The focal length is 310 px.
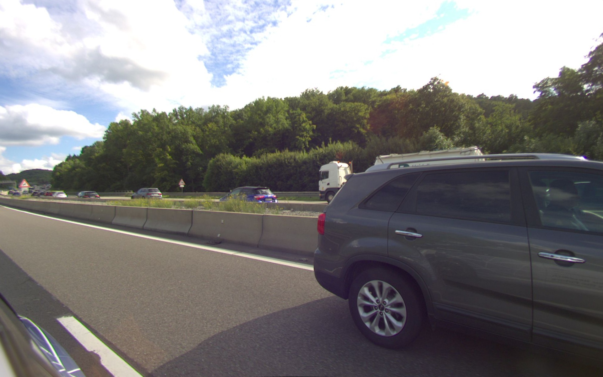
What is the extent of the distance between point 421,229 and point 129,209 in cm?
1427

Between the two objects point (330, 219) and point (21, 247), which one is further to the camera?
point (21, 247)

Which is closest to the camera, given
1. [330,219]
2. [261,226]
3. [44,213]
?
[330,219]

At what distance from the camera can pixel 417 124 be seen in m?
46.0

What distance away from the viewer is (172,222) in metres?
11.4

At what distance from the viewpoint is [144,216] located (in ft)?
42.5

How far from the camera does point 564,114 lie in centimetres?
4246

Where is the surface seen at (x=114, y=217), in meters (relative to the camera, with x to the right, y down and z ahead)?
(-8.83, 1.40, 15.14)

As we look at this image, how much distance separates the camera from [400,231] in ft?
9.13

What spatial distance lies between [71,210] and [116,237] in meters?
12.3

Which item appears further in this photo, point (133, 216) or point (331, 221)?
point (133, 216)

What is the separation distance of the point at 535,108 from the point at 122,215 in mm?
58346

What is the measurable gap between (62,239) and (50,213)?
16689 millimetres

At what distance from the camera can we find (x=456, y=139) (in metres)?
42.5

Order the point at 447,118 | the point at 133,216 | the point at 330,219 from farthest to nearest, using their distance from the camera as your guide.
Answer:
the point at 447,118 → the point at 133,216 → the point at 330,219

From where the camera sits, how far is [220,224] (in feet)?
31.0

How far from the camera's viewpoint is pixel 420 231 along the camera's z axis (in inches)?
106

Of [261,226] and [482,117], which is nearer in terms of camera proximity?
[261,226]

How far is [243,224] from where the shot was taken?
8.82 meters

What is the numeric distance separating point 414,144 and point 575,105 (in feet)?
75.3

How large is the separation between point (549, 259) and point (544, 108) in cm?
6040

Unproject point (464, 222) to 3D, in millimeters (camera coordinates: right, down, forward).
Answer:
(1593, 323, 2983)

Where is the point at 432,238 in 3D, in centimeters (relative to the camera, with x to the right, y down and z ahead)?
(115, 42, 265)
